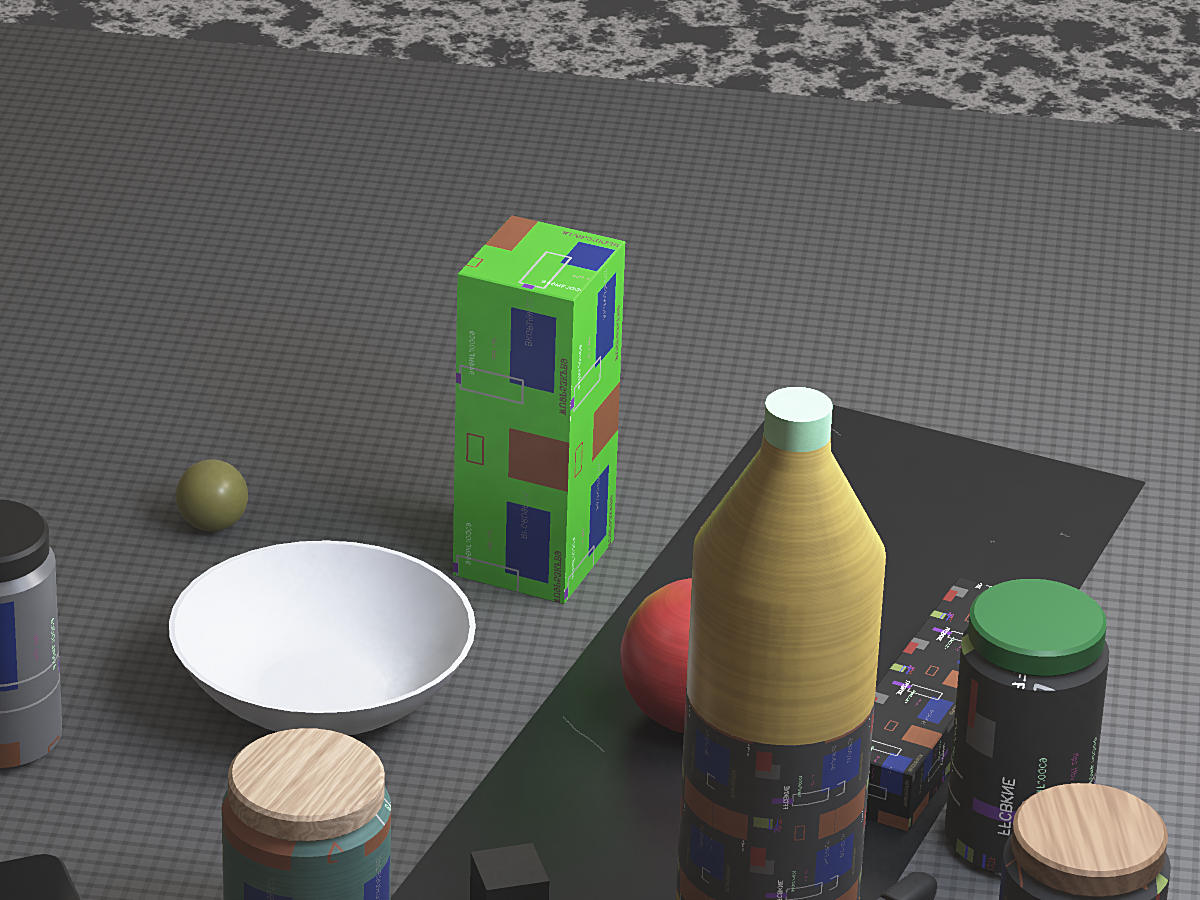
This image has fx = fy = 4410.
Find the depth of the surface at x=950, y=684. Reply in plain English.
Estimated at 7.4ft.
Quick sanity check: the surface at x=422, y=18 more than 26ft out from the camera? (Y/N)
N
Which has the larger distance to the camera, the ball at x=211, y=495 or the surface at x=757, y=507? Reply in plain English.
The ball at x=211, y=495, by depth.
